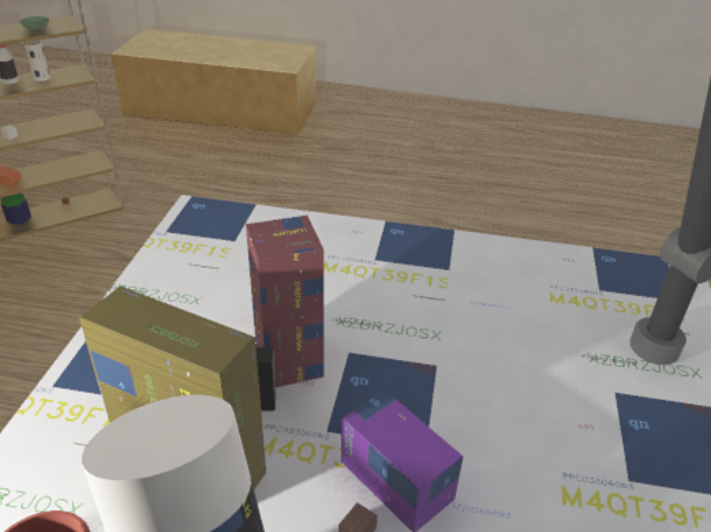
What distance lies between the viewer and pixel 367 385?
0.890m

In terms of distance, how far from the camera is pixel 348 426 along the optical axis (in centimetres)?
74.1

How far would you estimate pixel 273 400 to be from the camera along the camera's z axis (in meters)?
0.839

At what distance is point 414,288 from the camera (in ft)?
3.454

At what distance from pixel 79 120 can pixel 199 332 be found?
2.141m

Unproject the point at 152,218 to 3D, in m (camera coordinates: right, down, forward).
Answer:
(-0.786, -0.182, 2.664)

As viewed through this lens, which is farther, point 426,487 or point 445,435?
point 445,435

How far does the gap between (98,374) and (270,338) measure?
0.665 ft

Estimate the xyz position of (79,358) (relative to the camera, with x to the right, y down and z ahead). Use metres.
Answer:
(-0.366, 0.123, 0.916)

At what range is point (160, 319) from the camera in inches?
26.18

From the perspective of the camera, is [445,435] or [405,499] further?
[445,435]

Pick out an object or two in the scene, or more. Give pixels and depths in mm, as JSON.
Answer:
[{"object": "block", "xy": [358, 525], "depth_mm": 702}, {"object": "box", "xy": [288, 296], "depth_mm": 798}]

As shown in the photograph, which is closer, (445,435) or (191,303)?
(445,435)

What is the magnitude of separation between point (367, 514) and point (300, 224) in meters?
0.334

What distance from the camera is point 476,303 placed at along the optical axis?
1028mm

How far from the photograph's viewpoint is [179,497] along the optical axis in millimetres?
319

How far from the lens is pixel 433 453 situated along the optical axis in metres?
0.710

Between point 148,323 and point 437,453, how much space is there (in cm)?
32.1
